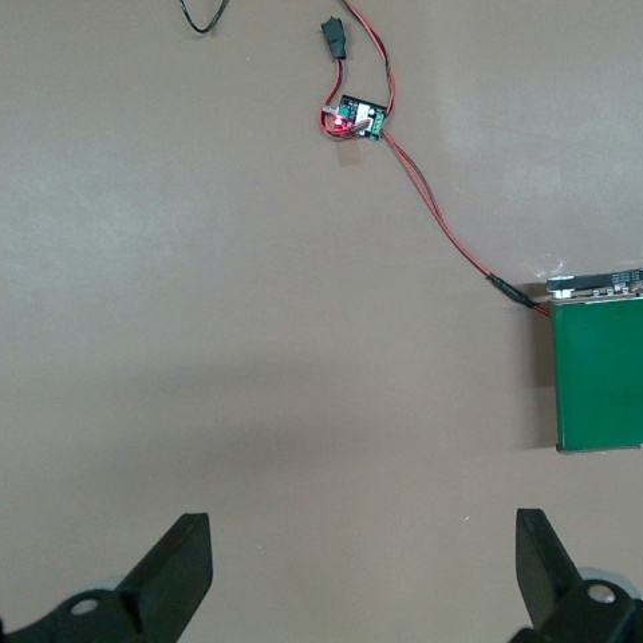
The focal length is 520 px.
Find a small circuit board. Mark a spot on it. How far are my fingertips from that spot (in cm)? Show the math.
Where the fingertips would meet: at (366, 523), depth ≈ 16.4 cm
Small circuit board: at (351, 110), depth ≈ 53.9 cm
Forward = object depth - fingertip depth = 53.9 - 16.4 = 37.5 cm
Right of the fingertips ≈ -3.9 cm
Down from the fingertips ≈ -28.8 cm
Straight-line distance = √(forward² + right² + down²) = √(37.5² + (-3.9)² + (-28.8)²) = 47.4 cm
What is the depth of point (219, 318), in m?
0.582
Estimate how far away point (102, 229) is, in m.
0.571
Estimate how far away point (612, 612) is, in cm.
9.8
